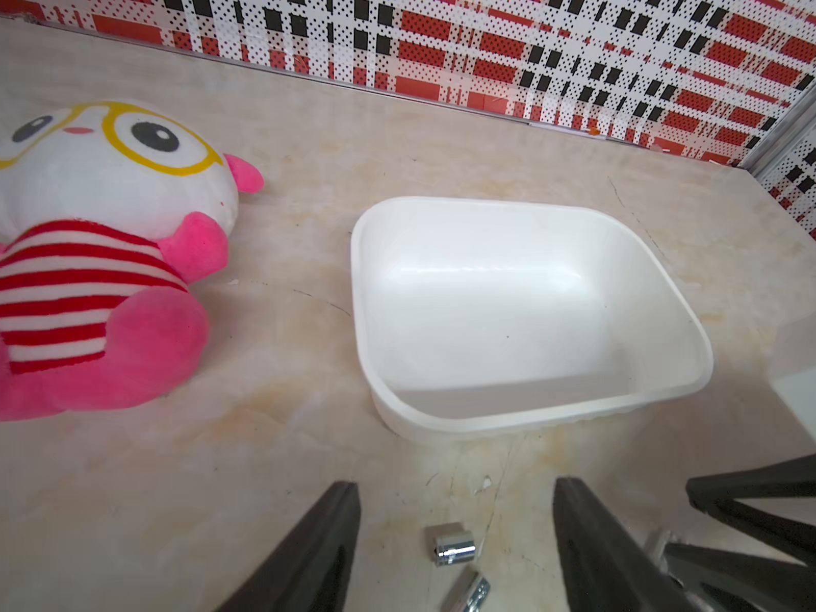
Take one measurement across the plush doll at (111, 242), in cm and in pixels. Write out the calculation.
Real size ≈ 16.1 cm
Edge pixels: (111, 101), (111, 408)
Size in pixels = 408 - 101 = 307 px
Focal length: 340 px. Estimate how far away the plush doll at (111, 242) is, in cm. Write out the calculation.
Distance = focal length · real size / size in pixels = 340 · 16.1 / 307 = 17.8 cm
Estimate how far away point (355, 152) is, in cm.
38.1
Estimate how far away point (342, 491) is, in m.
0.086
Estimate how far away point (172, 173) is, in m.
0.195
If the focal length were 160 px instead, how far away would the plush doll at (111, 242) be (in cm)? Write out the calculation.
Distance = focal length · real size / size in pixels = 160 · 16.1 / 307 = 8.4 cm
